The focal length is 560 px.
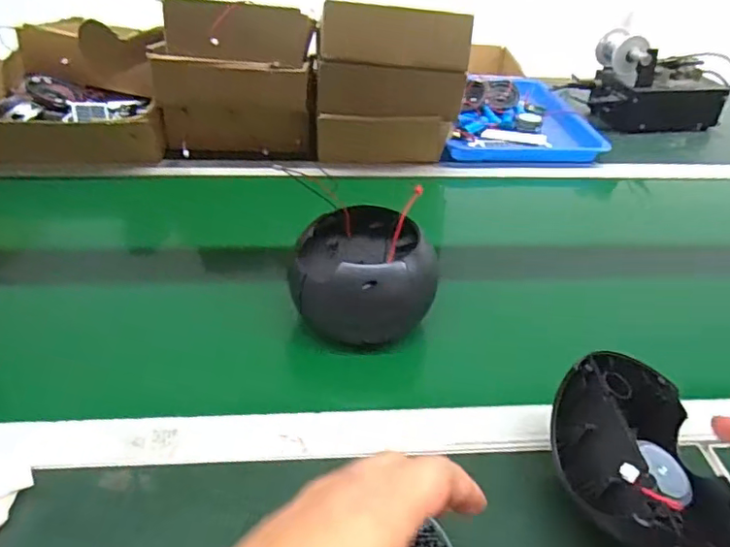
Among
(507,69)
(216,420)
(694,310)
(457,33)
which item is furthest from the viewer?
(507,69)

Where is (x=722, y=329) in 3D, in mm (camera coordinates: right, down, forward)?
(615, 96, 968)

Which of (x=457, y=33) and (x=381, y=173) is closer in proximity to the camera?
(x=457, y=33)

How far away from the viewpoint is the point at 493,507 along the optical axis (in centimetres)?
37.9

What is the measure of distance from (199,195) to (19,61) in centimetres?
34.2

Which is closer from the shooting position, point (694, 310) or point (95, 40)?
point (95, 40)

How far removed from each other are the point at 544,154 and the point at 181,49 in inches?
19.83

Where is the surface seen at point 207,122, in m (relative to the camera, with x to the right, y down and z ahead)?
(-0.202, -0.193, 0.721)

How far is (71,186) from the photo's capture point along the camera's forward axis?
774 millimetres

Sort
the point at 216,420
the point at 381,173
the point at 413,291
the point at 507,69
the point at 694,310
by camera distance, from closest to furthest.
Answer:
1. the point at 216,420
2. the point at 413,291
3. the point at 381,173
4. the point at 694,310
5. the point at 507,69

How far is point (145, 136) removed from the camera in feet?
2.35

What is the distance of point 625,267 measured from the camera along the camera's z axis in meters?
1.07

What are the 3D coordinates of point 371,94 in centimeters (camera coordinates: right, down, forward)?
(0.8, -23.1, 72.6)

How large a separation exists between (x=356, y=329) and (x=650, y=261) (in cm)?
78.4

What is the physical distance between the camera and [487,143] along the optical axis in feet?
2.73

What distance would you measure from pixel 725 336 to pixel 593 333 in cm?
23.4

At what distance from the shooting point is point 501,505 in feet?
1.25

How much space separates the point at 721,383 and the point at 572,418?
800mm

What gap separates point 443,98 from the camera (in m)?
0.73

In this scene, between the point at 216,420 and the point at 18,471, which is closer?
the point at 18,471

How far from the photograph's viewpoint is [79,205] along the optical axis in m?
0.79

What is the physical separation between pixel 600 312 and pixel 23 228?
1017mm

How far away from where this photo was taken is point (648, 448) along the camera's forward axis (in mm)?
363
